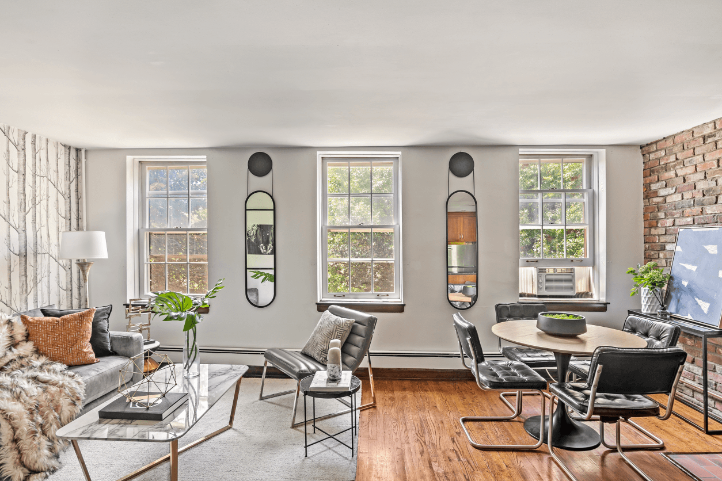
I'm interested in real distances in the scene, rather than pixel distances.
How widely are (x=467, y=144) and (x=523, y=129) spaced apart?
0.67 meters

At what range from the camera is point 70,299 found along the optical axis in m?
4.62

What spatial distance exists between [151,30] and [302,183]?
263 cm

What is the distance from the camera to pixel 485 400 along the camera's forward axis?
395 cm

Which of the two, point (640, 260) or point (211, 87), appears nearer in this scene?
point (211, 87)

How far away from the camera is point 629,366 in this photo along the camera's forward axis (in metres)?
2.39

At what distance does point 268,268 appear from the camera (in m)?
4.71

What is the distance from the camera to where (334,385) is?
288cm

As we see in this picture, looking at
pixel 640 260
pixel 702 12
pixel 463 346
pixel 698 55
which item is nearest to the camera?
pixel 702 12

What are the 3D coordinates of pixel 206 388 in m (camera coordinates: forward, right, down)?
(2.94, -1.06, 1.02)

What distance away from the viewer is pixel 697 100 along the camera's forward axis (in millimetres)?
3195

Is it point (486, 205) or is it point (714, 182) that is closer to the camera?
point (714, 182)

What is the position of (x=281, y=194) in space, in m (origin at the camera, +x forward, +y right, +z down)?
(4.72, -0.86, -0.50)

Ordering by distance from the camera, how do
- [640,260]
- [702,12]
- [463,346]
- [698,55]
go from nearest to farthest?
[702,12] < [698,55] < [463,346] < [640,260]

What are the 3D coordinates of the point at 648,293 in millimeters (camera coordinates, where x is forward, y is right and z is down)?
(4071, 2706, 499)

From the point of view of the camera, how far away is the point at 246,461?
110 inches

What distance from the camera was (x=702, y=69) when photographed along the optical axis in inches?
104

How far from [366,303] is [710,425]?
306cm

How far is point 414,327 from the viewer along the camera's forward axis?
4.64m

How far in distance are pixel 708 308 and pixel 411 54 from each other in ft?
10.2

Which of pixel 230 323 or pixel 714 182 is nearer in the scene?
pixel 714 182

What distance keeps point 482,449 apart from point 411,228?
2326mm

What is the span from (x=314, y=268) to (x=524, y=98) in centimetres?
265
